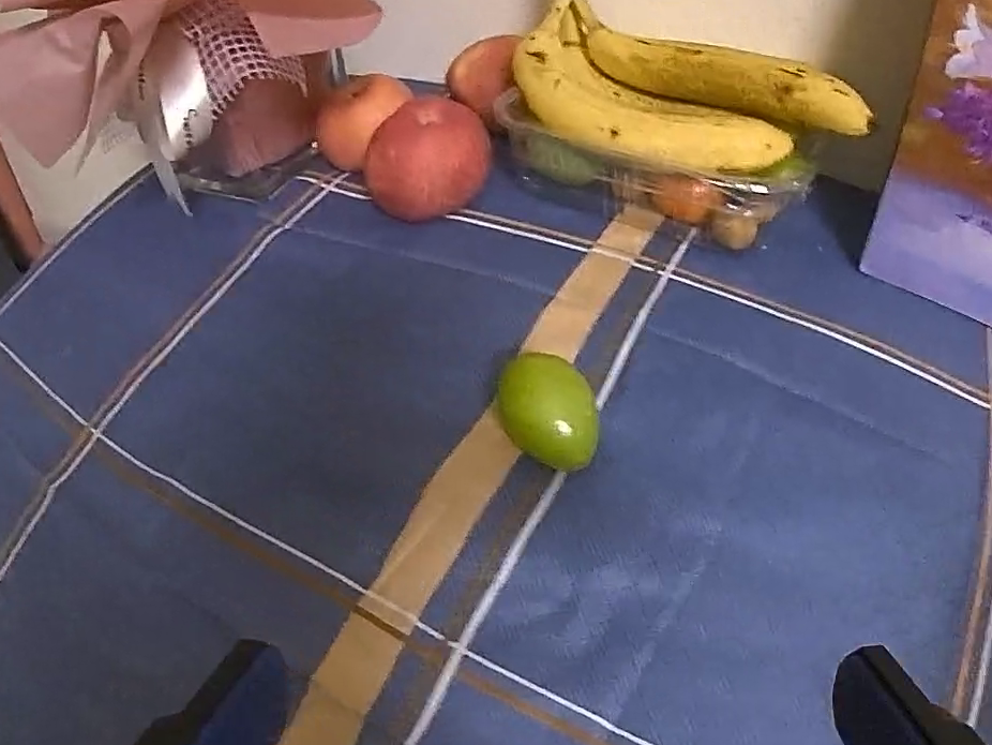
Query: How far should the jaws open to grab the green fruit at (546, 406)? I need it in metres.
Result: 0.042 m.
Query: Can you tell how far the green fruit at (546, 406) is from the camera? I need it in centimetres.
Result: 26.2 cm.
